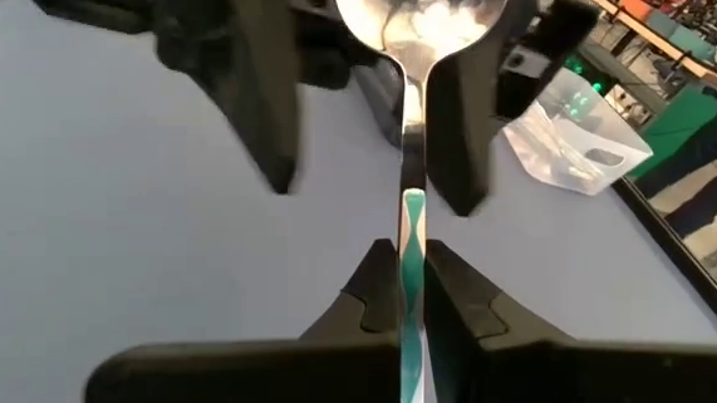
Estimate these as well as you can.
### What is the distance between the camera and the spot at pixel x=298, y=230 (cm)? Roughly is fine. Number only.
30

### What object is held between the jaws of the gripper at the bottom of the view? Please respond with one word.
Spoon

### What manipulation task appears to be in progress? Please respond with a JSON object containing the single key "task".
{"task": "manipulating a spoon with a gripper"}

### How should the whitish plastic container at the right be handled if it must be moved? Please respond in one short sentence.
It should be grasped gently and kept level so that its contents do not spill.

### Seen from the camera, which is farther off, the spot at pixel x=465, y=91 or the spot at pixel x=656, y=18?
spot at pixel x=656, y=18

### Which is farther from the spot the photo was taken from, the spot at pixel x=433, y=191 or the spot at pixel x=113, y=353?
spot at pixel x=433, y=191

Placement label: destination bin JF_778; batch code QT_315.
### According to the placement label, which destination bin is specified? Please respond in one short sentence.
The specified destination bin is JF_778.

### Which is closest to the camera between the silver spoon at x=408, y=26 and the spot at pixel x=511, y=106?
silver spoon at x=408, y=26

